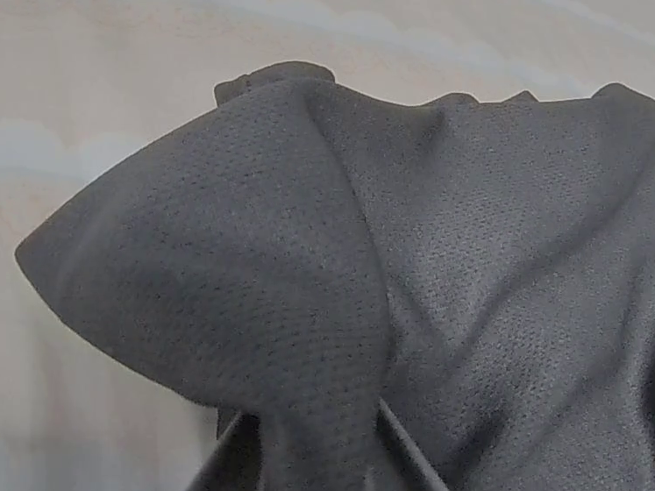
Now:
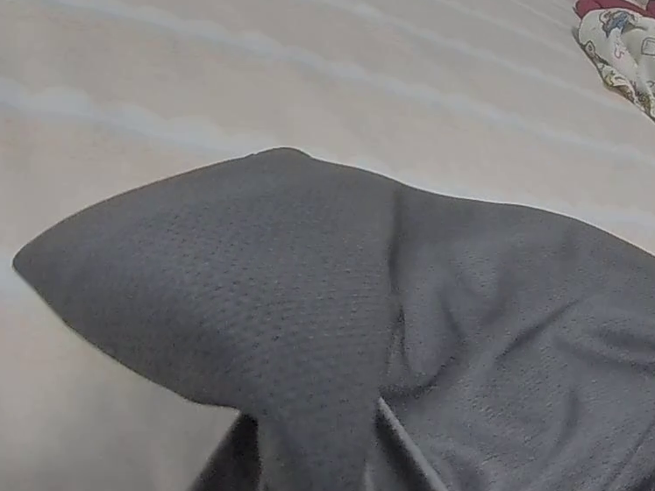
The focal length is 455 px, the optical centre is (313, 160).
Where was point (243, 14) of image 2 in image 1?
out of view
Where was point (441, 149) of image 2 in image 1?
[544, 40]
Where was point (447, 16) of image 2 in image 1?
out of view
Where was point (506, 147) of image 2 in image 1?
[601, 44]
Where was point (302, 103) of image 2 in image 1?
out of view
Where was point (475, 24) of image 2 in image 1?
out of view
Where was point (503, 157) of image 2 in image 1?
[600, 53]
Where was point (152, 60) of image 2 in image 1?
out of view
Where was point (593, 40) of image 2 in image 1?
out of view
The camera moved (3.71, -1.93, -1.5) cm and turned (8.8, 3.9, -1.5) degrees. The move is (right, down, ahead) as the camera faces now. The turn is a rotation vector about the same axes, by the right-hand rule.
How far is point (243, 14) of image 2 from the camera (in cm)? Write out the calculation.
Same point in image 1: out of view, so can't triangulate
Depth ≈ 26.3 cm
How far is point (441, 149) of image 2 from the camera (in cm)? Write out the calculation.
Same point in image 1: (544, 40)
Lens distortion: too large to triangulate
Depth ≈ 25.6 cm
